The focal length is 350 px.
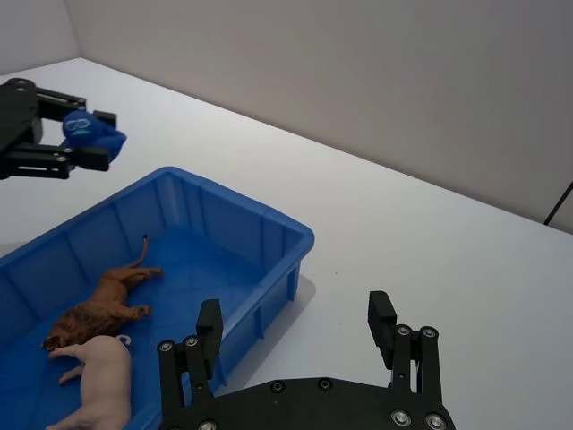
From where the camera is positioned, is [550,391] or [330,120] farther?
[330,120]

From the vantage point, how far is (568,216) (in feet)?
1.36

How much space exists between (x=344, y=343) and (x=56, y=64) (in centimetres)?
85.2

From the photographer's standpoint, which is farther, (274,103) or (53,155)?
(274,103)

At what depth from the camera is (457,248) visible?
15.29 inches

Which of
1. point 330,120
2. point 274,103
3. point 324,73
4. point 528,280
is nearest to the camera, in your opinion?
point 528,280

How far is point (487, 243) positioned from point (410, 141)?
0.17 meters

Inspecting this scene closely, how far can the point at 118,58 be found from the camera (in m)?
0.75

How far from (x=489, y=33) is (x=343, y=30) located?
17.2 centimetres

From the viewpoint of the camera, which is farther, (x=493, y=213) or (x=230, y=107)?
(x=230, y=107)

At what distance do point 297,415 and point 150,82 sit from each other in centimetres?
75.9

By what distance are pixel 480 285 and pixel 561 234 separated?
6.21 inches

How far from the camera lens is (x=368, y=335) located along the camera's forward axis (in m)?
0.30

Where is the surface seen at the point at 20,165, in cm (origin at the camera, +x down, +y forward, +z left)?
(-3.4, 23.8, 18.0)

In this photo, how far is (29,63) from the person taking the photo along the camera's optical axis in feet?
2.42

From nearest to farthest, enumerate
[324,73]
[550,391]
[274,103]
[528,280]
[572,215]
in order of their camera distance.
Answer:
[550,391]
[528,280]
[572,215]
[324,73]
[274,103]

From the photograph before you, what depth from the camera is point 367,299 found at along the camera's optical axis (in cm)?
32.9

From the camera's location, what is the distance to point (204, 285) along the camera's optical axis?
1.081ft

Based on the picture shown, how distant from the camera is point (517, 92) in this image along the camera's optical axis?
383 mm

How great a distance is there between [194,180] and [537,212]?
41.4 centimetres

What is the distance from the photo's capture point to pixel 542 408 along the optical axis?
0.26 m

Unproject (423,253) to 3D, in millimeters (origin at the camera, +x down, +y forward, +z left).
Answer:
(42, 380, -150)

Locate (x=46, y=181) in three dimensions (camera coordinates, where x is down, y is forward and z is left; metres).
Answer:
(-0.044, 0.449, 0.307)
